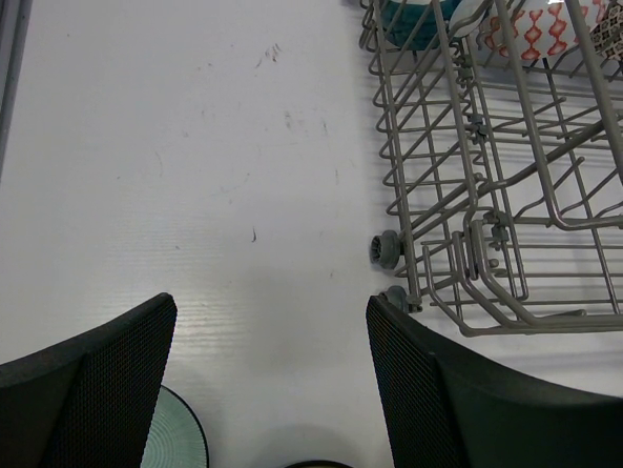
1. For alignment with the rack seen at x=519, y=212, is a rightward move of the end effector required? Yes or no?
yes
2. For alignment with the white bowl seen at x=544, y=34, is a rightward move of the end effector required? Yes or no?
yes
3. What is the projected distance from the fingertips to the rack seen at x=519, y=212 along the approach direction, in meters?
0.204 meters
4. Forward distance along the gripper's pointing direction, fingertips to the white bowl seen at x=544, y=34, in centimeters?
34.4 centimeters
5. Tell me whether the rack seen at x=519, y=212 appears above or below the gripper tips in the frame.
above
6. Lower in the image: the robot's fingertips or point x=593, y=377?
point x=593, y=377
